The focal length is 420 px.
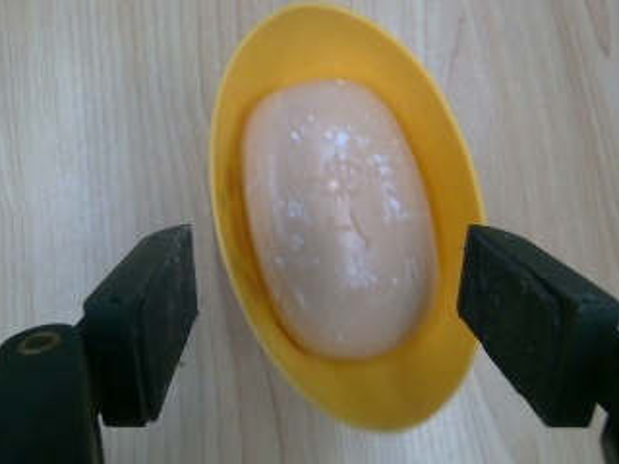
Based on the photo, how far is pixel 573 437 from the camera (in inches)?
6.48

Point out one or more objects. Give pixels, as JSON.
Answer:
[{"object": "yellow oval dish", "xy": [449, 194]}]

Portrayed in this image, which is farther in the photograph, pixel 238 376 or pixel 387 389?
pixel 238 376

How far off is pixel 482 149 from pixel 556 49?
0.06 metres

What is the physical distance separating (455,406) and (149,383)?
13.6 centimetres

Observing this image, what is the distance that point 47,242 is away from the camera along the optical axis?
0.18 meters

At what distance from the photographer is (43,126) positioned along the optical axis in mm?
185

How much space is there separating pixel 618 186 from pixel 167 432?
211 millimetres

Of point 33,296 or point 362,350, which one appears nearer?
point 362,350

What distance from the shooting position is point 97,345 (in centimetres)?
6.6

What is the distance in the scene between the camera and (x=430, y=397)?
0.12m

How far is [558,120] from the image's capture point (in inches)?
7.15

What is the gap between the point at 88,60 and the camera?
0.618ft

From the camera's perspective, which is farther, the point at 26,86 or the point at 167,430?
the point at 26,86

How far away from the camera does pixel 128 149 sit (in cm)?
18.3

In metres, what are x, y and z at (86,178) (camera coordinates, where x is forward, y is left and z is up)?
(0.181, 0.099, 0.024)

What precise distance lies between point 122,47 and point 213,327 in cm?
13.4

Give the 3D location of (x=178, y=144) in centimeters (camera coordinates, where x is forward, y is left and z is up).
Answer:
(18.2, 5.7, 3.9)
